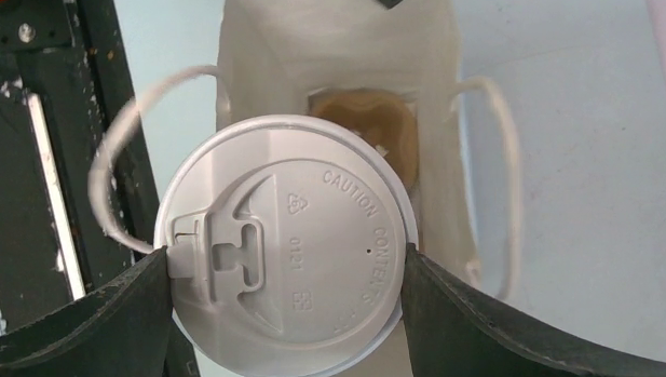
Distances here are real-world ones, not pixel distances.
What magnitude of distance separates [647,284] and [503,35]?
0.383 m

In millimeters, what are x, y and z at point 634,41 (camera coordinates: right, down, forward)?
(413, -202, 682)

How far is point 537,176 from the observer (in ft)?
1.975

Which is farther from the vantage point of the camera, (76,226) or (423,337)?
(76,226)

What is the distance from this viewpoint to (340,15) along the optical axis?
0.930 ft

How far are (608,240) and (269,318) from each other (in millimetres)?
617

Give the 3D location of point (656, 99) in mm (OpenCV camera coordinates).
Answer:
(448, -122, 686)

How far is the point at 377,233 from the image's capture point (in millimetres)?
144

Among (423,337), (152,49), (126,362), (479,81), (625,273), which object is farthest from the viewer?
(625,273)

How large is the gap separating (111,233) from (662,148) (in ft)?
2.355

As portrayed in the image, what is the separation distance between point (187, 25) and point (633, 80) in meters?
0.595

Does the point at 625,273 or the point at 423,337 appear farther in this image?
the point at 625,273

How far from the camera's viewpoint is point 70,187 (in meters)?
0.409

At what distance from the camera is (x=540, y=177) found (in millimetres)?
604

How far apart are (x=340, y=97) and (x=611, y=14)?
518 millimetres

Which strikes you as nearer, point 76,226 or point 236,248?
point 236,248

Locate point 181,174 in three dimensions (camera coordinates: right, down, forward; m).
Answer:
(-0.047, -0.004, 0.141)

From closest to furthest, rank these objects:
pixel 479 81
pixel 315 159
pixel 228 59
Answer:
pixel 315 159, pixel 228 59, pixel 479 81

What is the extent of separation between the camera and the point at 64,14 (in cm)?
41.7

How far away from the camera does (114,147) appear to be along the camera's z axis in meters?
0.431

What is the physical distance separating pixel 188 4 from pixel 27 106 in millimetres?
184

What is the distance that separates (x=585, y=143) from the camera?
24.99 inches

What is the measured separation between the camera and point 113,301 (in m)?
0.093
